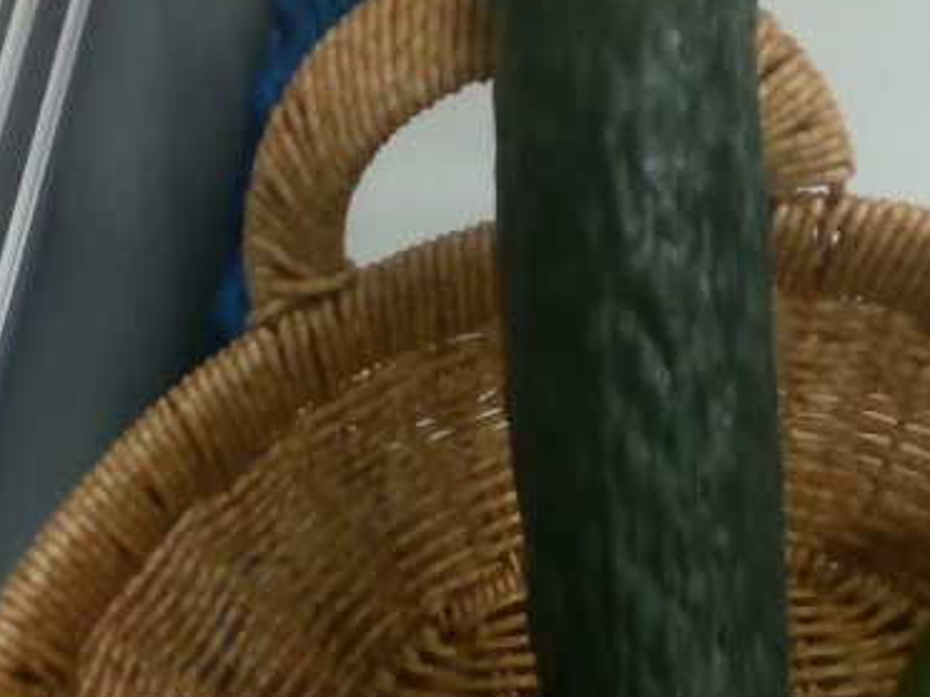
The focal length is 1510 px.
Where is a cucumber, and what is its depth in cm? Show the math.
Pixel: (635, 254)
Edge pixels: (514, 466), (779, 454)
Size in the image = √((779 − 514)² + (466 − 454)²) = 265 px
Actual size ≈ 2.9 cm
Depth = focal length × actual size / size in the image = 1510 × 2.9 / 265 = 16.5 cm
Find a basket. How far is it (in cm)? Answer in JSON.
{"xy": [297, 542], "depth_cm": 31.1}
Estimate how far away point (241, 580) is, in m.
0.31
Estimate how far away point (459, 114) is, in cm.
41.0
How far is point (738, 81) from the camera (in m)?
0.16
